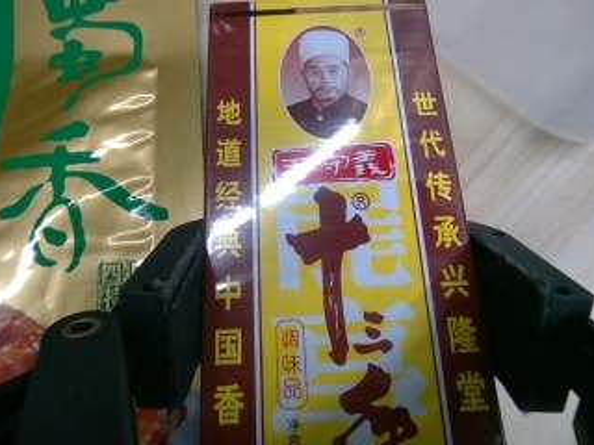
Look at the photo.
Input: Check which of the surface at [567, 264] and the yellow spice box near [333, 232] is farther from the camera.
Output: the surface at [567, 264]
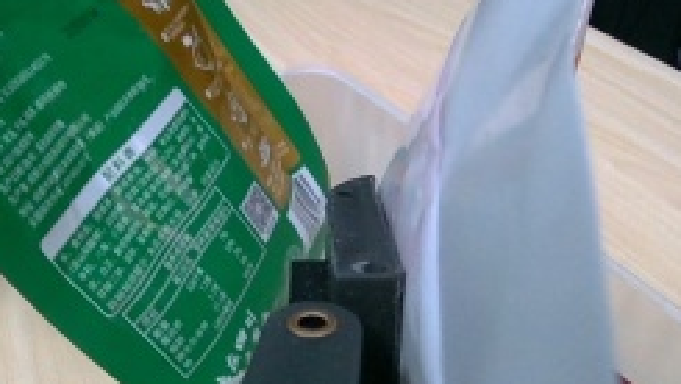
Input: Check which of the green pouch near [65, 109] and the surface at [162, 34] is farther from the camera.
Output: the surface at [162, 34]
